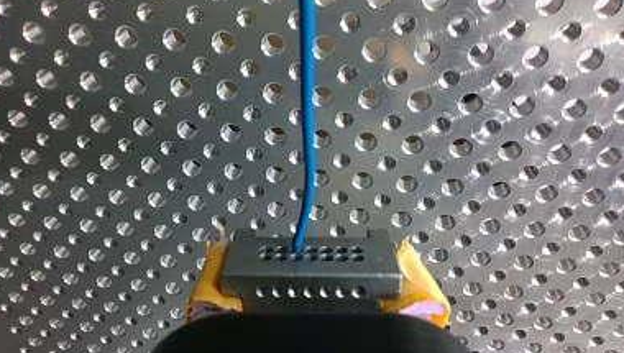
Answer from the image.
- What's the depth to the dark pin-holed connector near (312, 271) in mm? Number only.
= 115
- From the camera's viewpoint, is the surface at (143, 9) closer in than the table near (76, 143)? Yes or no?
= Yes
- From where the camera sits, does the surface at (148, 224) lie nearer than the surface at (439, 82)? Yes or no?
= No
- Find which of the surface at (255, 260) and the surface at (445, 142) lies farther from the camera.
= surface at (445, 142)
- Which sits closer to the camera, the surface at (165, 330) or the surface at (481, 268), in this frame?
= surface at (481, 268)
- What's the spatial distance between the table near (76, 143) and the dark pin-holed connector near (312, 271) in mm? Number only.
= 165
